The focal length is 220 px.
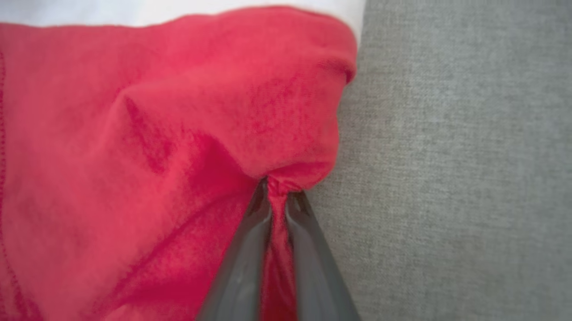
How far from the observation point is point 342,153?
0.095 metres

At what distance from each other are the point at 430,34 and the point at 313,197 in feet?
0.273

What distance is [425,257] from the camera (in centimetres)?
8.9

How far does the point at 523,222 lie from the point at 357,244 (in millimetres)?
64

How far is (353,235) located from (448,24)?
9.6 cm

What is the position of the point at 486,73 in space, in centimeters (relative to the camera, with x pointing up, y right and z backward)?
(4.1, 8.0, -8.3)

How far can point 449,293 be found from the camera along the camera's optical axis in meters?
0.087

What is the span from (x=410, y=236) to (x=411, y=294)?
0.082ft

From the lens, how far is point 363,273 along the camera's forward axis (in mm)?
94

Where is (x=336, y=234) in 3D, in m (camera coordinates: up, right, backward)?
(-0.025, 0.022, -0.096)

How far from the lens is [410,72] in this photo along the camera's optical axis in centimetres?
8.9

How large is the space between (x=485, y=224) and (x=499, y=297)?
31mm

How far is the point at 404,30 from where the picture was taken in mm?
90

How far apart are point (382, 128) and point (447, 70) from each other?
0.034 meters

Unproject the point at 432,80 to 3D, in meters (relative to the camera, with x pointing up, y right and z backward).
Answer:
(0.040, 0.059, -0.087)

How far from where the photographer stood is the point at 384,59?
9.1cm

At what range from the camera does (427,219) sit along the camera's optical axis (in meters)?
0.088

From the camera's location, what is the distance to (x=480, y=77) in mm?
83
